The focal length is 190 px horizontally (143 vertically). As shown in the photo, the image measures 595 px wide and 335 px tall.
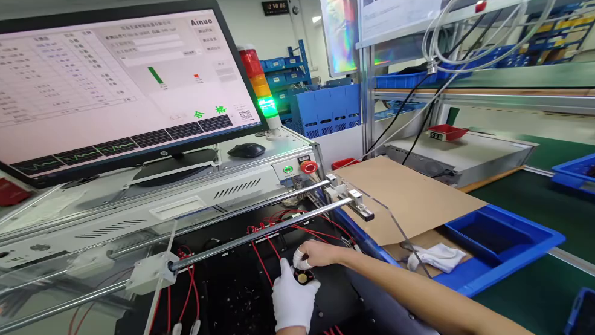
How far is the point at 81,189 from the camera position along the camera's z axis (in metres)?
0.478

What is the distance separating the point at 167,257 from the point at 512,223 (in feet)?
2.596

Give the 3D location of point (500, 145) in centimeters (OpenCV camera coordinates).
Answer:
(87.9, -12.7, 81.6)

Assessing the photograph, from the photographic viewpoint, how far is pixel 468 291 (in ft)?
1.230

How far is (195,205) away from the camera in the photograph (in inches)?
15.52

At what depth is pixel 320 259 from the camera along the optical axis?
15.48 inches

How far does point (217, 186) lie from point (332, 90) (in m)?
0.757

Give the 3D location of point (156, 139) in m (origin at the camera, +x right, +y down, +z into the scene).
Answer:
(-0.309, -0.081, 0.413)

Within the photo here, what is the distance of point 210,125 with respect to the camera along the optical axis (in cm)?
43.3

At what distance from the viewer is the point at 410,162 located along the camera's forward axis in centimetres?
92.5

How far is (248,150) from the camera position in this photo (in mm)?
446

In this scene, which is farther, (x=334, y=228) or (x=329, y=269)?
(x=334, y=228)

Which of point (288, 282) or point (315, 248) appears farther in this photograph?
point (315, 248)

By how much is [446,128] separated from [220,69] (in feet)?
3.621

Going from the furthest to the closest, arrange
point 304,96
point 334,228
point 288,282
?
point 304,96 > point 334,228 > point 288,282

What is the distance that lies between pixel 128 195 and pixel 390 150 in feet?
3.521

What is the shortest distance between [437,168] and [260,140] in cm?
73.9

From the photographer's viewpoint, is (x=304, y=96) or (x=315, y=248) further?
(x=304, y=96)

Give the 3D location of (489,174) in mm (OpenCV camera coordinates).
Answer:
(756, 35, 748)

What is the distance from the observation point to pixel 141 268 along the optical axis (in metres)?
0.308

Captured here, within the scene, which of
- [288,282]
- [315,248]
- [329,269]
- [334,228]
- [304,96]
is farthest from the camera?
[304,96]

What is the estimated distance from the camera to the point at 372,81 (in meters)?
0.792

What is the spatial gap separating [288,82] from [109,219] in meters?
3.730
